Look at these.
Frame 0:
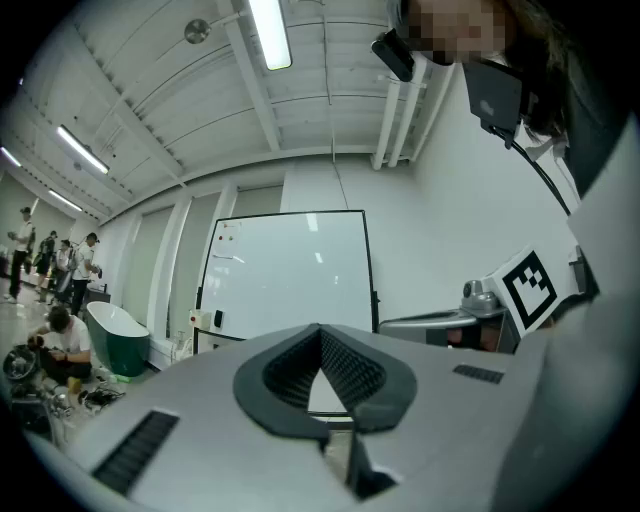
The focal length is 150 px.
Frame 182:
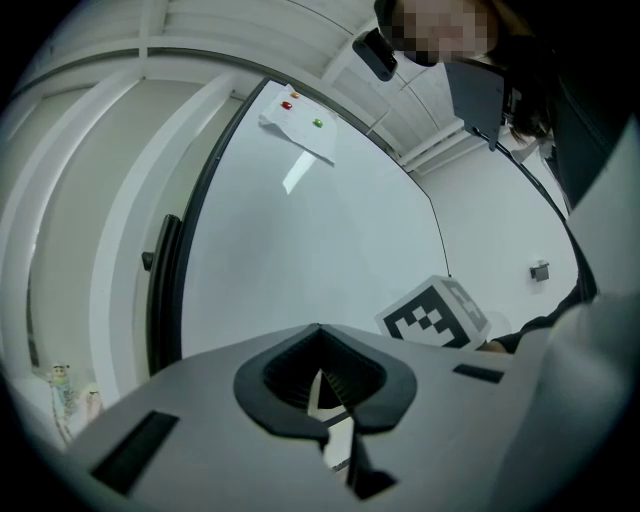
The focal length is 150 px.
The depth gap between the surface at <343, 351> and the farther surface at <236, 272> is 10.1cm.
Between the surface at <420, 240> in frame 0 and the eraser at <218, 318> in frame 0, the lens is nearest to the eraser at <218, 318> in frame 0.
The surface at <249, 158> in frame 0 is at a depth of 161.8cm.
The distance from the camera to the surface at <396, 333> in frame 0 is 13.2cm.
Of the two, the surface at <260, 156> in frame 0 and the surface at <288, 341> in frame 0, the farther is the surface at <260, 156> in frame 0.
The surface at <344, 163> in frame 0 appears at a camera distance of 171.7cm.
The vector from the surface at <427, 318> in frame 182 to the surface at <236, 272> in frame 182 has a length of 20.6cm.
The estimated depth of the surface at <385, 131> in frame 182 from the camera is 134.7cm.
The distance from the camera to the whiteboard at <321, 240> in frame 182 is 26.7cm.
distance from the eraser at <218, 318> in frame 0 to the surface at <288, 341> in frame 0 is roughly 108.9cm
